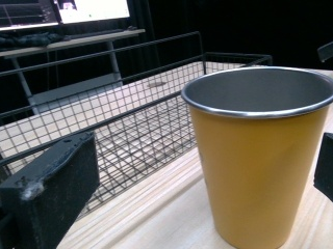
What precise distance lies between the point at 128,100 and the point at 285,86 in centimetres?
39.4

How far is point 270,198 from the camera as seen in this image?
0.118 m

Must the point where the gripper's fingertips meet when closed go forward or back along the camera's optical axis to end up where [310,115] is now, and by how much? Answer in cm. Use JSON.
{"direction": "back", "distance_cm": 2.0}

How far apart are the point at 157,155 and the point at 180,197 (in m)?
0.079

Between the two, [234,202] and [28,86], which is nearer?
[234,202]

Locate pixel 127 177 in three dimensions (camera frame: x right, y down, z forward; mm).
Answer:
(-42, 59, 253)

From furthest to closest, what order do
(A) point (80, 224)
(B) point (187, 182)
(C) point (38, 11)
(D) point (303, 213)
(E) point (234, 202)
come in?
(C) point (38, 11) > (B) point (187, 182) > (A) point (80, 224) > (D) point (303, 213) > (E) point (234, 202)

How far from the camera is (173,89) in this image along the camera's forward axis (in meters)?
0.521

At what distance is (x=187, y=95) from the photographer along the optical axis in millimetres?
135

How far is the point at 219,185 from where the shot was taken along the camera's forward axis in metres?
0.128

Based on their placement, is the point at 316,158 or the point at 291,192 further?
the point at 316,158

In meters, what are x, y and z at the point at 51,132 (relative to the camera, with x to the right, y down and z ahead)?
(-0.196, 0.013, 0.404)

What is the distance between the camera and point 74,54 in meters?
1.998

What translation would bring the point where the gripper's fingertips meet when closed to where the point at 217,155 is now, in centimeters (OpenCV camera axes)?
(0.7, 0.9, 0.4)

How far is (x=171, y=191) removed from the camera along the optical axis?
223 millimetres

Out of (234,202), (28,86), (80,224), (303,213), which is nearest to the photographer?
(234,202)

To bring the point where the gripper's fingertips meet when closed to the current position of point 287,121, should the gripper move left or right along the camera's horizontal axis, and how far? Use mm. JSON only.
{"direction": "right", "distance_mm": 32}

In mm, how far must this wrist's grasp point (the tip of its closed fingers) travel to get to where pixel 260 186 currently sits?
38

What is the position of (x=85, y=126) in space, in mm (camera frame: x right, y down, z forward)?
(-141, 3, 411)

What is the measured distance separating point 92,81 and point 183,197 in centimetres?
206.2

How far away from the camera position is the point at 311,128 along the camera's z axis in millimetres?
98

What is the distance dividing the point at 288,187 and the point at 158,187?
0.461 ft

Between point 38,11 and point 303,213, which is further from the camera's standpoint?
point 38,11

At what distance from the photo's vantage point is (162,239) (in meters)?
0.176

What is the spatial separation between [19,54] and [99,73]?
0.871m

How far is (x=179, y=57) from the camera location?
1.721 meters

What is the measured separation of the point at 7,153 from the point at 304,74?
401 millimetres
